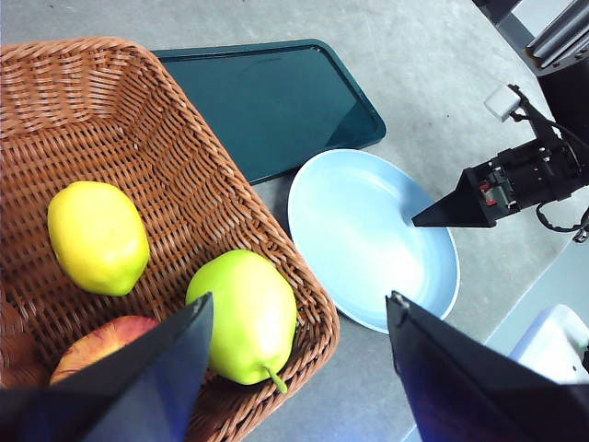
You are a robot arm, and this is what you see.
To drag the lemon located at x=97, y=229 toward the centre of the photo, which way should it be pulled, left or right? right
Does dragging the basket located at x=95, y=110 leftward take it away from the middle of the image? yes
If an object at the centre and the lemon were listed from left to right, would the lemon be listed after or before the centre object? before
